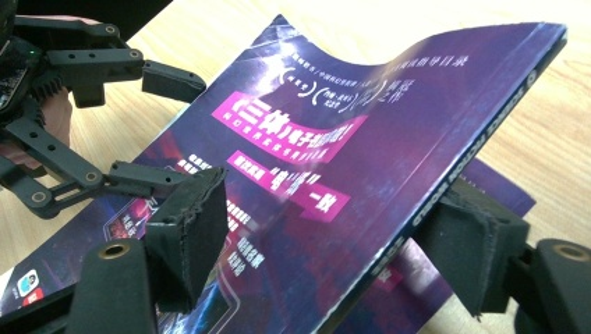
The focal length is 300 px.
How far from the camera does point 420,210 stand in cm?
6.9

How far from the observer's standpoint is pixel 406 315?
127 mm

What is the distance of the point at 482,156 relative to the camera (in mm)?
173

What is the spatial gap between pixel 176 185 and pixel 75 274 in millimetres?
89

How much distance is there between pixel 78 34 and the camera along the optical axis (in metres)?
0.180

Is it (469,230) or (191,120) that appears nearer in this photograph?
(469,230)

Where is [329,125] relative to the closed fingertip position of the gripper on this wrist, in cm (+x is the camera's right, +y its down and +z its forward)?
(1.1, -2.9, 5.6)

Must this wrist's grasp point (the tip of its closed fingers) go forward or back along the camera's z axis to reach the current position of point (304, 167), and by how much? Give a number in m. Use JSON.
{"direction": "forward", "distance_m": 0.049}

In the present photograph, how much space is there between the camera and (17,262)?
245 mm

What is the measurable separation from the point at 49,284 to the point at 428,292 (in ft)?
0.711

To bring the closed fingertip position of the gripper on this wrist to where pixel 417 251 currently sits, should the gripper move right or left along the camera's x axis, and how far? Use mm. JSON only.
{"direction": "right", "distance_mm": 47}

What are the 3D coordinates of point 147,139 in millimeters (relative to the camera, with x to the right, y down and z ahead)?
(-127, -23, 259)

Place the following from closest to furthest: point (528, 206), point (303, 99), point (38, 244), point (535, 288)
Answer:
point (535, 288), point (528, 206), point (303, 99), point (38, 244)

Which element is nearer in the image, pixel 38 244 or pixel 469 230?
pixel 469 230

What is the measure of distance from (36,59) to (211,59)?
0.468 ft

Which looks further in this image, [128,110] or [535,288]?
[128,110]

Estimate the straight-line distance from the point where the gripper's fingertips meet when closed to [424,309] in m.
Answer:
0.072

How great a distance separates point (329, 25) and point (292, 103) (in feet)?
0.353

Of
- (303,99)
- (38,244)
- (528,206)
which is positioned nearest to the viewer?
(528,206)

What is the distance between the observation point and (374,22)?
241 millimetres

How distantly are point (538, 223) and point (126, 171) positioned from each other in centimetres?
21.4

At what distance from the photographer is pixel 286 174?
0.169m

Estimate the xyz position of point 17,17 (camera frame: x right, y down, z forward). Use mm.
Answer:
(-153, -83, 167)

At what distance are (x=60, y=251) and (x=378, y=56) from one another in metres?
0.256

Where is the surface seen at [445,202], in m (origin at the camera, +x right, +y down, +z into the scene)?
(0.039, 0.009, 0.077)

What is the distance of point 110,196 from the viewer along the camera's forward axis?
0.660ft

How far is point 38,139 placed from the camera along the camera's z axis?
0.481 ft
